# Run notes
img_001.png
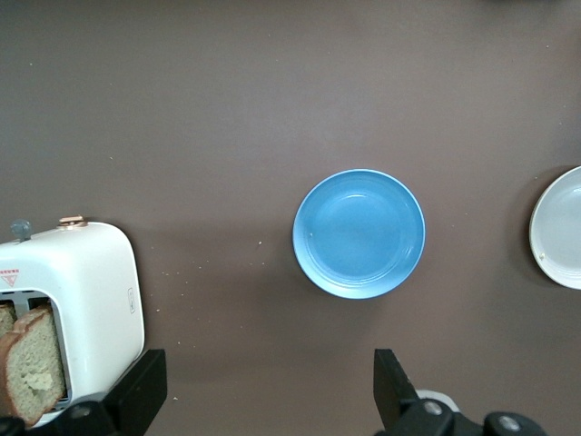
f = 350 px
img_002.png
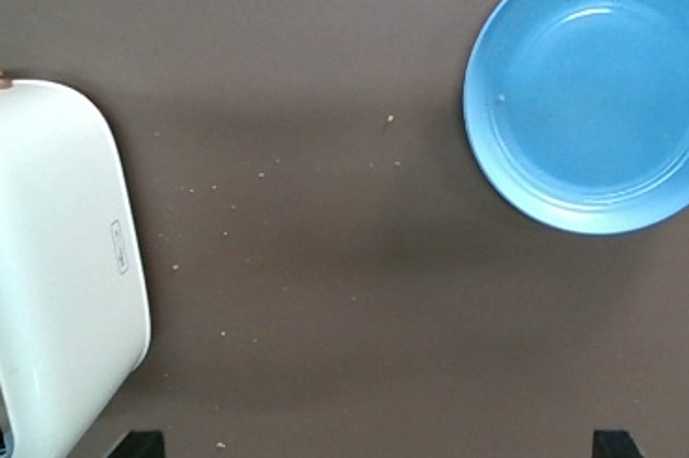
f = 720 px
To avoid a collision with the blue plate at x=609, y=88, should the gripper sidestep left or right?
left
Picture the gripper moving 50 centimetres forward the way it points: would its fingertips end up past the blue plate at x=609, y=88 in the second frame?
yes
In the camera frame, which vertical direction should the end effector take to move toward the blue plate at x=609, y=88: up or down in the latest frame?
up
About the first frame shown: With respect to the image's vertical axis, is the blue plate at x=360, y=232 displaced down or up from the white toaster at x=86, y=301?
up
